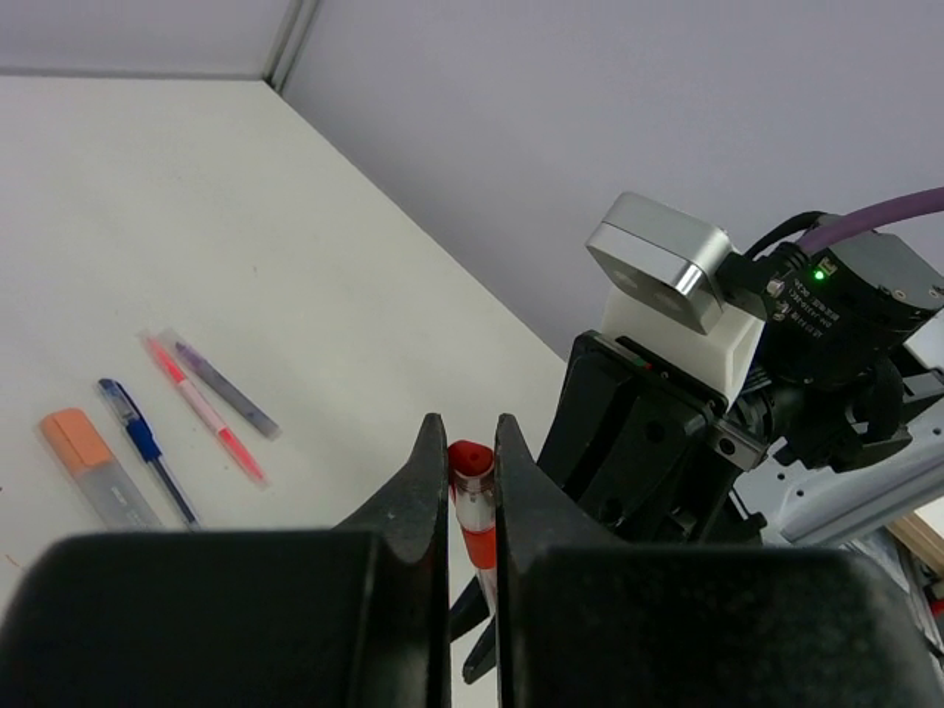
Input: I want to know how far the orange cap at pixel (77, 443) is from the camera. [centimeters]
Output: It's 34.5 centimeters away.
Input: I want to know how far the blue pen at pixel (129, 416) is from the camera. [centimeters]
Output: It's 38.4 centimeters away.
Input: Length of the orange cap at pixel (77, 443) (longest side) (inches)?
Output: About 1.7 inches, I think.
